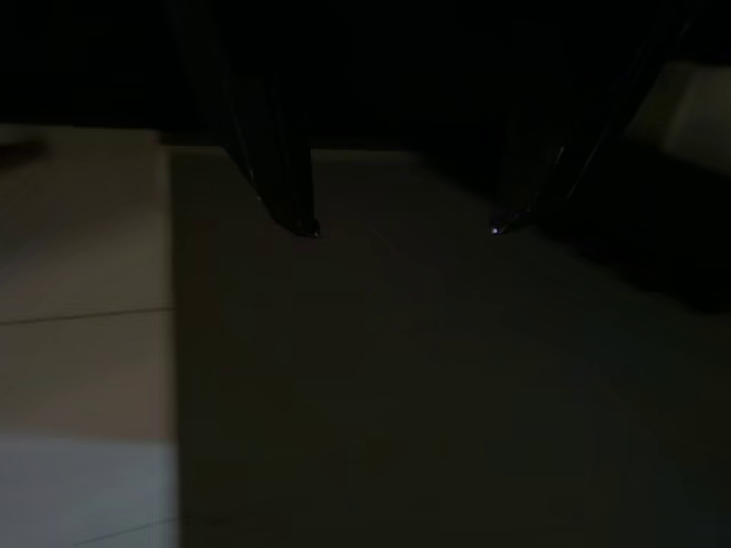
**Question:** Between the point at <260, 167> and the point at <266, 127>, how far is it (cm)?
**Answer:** Approx. 1.0 cm

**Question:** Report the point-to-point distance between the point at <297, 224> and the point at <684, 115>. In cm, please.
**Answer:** Approx. 103.0 cm

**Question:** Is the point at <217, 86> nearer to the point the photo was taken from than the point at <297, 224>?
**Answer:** Yes

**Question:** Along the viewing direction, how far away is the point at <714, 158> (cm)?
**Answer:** Approx. 86.7 cm

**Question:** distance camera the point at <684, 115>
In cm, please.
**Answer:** Approx. 85.4 cm

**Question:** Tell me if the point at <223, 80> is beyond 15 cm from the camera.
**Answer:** No

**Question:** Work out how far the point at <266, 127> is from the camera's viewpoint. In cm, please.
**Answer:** Approx. 7.3 cm

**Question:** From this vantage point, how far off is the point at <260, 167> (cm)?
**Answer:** Approx. 8.1 cm

